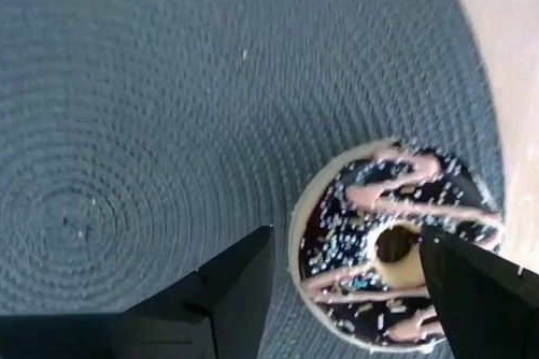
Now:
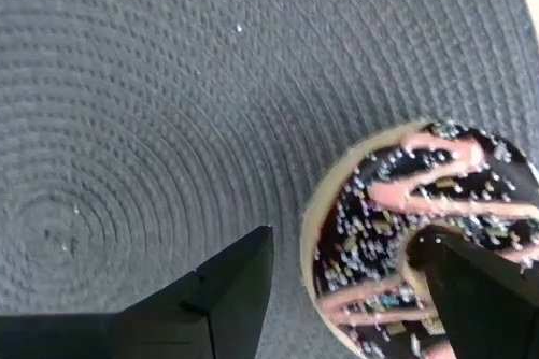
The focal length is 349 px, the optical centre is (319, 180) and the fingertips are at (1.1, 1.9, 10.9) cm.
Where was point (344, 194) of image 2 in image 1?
[327, 195]
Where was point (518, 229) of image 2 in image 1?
[462, 228]
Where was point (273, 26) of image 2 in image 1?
[273, 54]
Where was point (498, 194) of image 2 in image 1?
[452, 200]
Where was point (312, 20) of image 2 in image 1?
[305, 51]
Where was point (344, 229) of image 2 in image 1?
[326, 224]
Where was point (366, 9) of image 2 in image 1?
[350, 44]
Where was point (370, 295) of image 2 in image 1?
[344, 278]
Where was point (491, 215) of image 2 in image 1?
[443, 216]
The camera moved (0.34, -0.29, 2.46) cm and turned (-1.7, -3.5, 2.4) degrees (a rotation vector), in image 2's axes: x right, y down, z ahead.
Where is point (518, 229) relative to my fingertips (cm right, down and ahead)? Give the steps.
In image 1: (462, 228)
Lens distortion: small
Without the rotation = (462, 228) rotated by (1.7, 3.5, -2.4) degrees = (489, 212)
Parallax in x = 489 - 518 = -29 px
Pixels from centre = 489 - 319 = 170 px
Depth = (focal length * move right - pixels from centre * move ahead) / parallax = (349 * 0.34 - 170 * 2.46) / (-29) = (118.66 - 418.2) / (-29) = -299.54 / (-29) = 10.3 cm
Right of the camera = (x - centre x) * depth / focal length = (518 - 319) * 10.3 / 349 = 5.9 cm
Down from the camera = (y - centre y) * depth / focal length = (229 - 180) * 10.3 / 349 = 1.4 cm
Offset = (right, down, depth) - fingertips = (5.9, 1.4, 10.3) - (1.1, 1.9, 10.9) = (4.8, -0.5, -0.6) cm
Between the fingers? maybe
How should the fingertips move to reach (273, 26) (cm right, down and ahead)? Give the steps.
In image 1: (273, 54)
Lens distortion: small
Without the rotation = (273, 54) rotated by (1.7, 3.5, -2.4) degrees = (289, 45)
Parallax in y = 45 - 26 = 19 px
Pixels from centre = 45 - 180 = -135 px
Depth = (focal length * move down - pixels from centre * move ahead) / parallax = (349 * (-0.29) - (-135) * 2.46) / 19 = (-101.21 - (-332.1)) / 19 = 230.89 / 19 = 12.2 cm
Right of the camera = (x - centre x) * depth / focal length = (273 - 319) * 12.2 / 349 = -1.6 cm
Down from the camera = (y - centre y) * depth / focal length = (26 - 180) * 12.2 / 349 = -5.4 cm
Offset = (right, down, depth) - fingertips = (-1.6, -5.4, 12.2) - (1.1, 1.9, 10.9) = (-2.7, -7.3, 1.3) cm
Between the fingers? no
